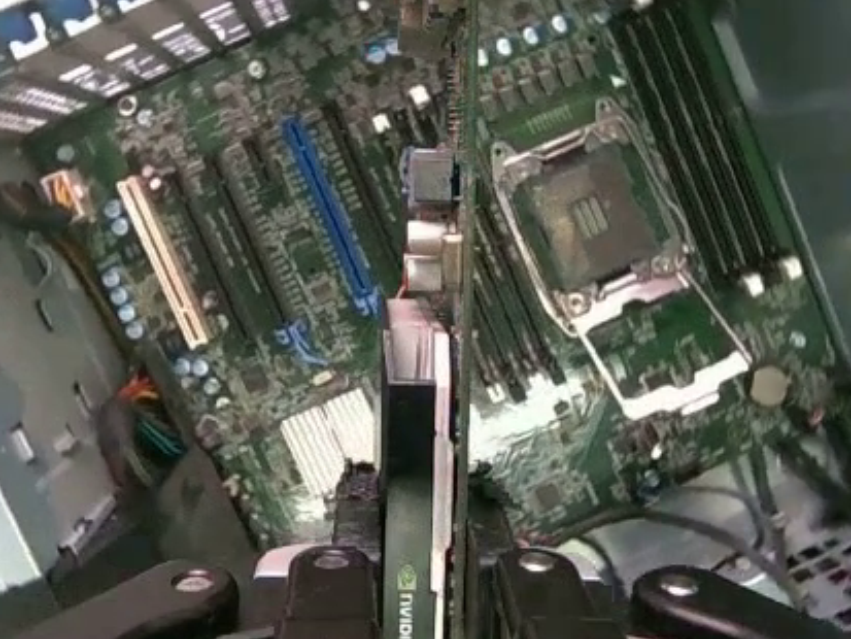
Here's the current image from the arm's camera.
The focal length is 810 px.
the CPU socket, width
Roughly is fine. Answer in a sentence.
The CPU socket measures 79 mm across.

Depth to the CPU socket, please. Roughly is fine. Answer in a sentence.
In camera coordinates, the CPU socket has a depth of 398 mm.

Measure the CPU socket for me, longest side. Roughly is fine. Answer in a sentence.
The longest measurement of the CPU socket is around 139 mm.

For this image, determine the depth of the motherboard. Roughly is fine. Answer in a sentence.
The z-distance from the camera to the motherboard is 404 mm.

